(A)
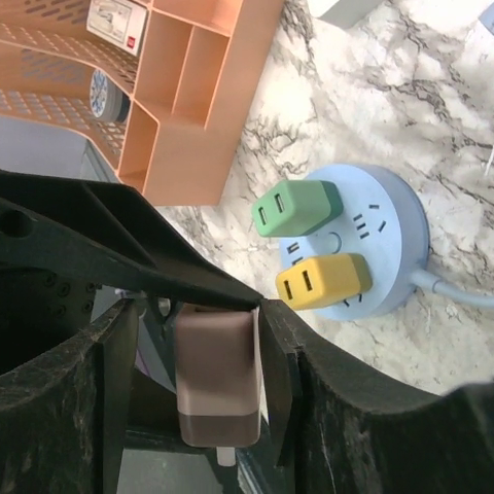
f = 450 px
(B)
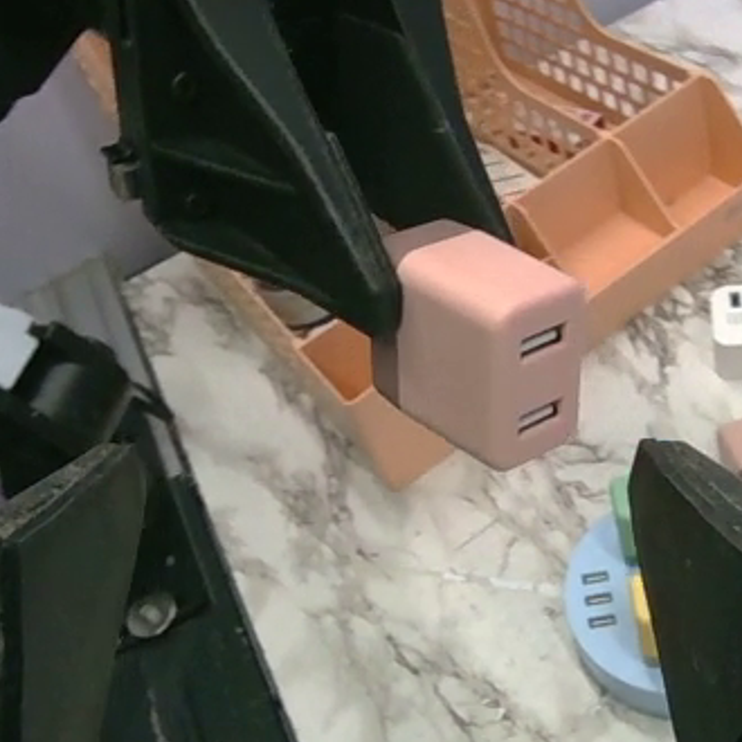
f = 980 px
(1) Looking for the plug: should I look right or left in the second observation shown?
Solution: right
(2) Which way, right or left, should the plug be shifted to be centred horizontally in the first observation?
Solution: left
